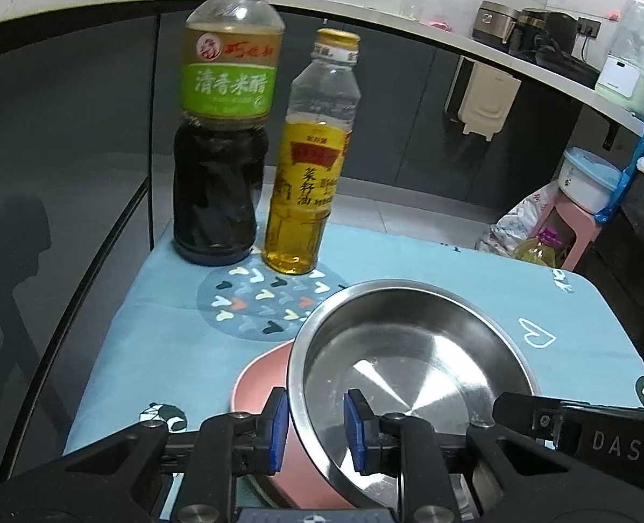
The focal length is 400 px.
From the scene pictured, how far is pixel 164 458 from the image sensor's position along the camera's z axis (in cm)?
8.2

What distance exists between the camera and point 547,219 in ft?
3.870

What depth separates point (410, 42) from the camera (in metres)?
1.241

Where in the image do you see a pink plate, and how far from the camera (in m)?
[260, 380], 0.231 m

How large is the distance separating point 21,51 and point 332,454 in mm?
344

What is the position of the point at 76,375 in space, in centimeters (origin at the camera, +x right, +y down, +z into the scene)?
(-29.2, 12.9, 40.1)

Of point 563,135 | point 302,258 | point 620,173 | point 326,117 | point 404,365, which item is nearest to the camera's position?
point 404,365

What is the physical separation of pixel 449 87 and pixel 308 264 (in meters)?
1.256

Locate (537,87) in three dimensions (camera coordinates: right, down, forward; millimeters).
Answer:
(842, -704, 1323)

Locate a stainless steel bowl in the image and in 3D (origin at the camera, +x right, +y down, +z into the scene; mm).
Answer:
(411, 374), at (44, 55, 190)

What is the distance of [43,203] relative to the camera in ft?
1.027

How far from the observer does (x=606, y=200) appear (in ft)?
3.139

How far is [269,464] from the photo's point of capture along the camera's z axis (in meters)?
0.095

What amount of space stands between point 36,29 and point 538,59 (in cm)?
145.9

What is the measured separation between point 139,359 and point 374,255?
255 mm

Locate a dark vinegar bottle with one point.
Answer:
(218,158)

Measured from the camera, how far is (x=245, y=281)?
347mm

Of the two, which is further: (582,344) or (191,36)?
(582,344)

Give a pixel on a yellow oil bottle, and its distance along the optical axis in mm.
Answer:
(308,180), 314 mm

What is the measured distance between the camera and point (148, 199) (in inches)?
26.66

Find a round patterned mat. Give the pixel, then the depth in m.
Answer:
[260, 304], 0.329 m
